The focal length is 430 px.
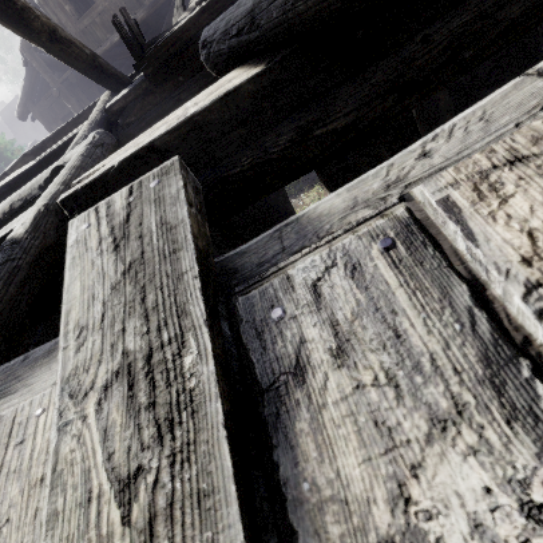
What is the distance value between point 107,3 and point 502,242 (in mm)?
17373

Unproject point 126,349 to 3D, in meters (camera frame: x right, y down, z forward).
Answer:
(-0.36, 0.20, 1.02)

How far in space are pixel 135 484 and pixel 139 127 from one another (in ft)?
22.8

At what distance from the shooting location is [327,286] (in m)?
0.98

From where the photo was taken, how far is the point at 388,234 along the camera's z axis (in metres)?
1.00

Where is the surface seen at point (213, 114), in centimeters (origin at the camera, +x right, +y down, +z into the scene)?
(-44, -113, 319)

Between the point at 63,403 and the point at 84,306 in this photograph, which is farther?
the point at 84,306

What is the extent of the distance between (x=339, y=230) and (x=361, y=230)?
2.3 inches

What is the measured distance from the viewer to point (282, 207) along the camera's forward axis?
11135 millimetres

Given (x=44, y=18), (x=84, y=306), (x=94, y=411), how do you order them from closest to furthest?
(x=94, y=411) < (x=84, y=306) < (x=44, y=18)

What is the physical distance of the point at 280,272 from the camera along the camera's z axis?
108 cm

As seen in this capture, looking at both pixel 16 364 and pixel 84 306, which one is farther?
pixel 16 364

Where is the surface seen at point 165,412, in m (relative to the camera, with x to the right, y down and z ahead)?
(-0.22, 0.30, 0.85)

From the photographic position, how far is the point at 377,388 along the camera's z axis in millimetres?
784

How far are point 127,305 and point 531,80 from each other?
47.1 inches

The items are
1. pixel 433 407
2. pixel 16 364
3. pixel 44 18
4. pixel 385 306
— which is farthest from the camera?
pixel 44 18

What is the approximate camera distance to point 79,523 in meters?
0.78

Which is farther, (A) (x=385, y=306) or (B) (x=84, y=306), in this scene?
(B) (x=84, y=306)

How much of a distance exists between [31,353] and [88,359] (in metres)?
0.63

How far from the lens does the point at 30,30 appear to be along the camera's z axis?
19.3ft

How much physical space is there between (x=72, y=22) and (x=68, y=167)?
44.9 ft

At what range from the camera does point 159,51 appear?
248 inches

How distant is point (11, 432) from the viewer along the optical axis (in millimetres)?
1139
